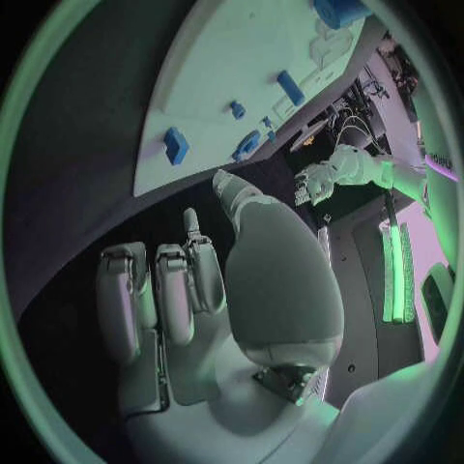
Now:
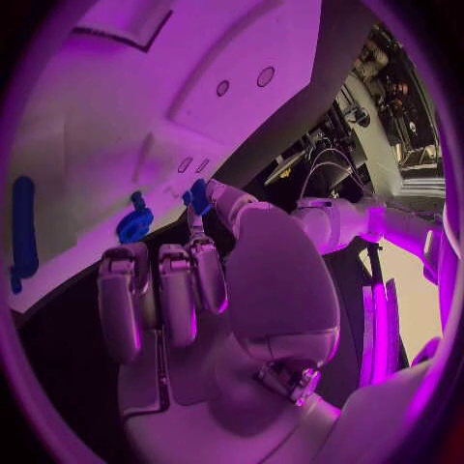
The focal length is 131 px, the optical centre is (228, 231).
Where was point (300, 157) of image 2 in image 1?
[323, 124]
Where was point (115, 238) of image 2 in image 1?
[234, 149]
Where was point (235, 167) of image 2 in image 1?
[292, 122]
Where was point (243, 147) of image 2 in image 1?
[303, 108]
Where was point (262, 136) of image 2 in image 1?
[312, 103]
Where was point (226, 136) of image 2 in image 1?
[304, 99]
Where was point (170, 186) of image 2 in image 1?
[274, 121]
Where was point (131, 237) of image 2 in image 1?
[248, 148]
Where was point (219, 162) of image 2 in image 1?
[292, 115]
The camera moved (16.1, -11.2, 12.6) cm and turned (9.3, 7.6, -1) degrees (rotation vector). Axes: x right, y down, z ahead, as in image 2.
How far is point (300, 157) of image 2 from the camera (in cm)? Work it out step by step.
Same point in image 1: (323, 124)
Lens distortion: too large to triangulate
Depth ~ 120.0 cm
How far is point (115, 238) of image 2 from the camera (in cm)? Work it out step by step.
Same point in image 1: (234, 149)
Lens distortion: too large to triangulate
Depth ~ 16.5 cm
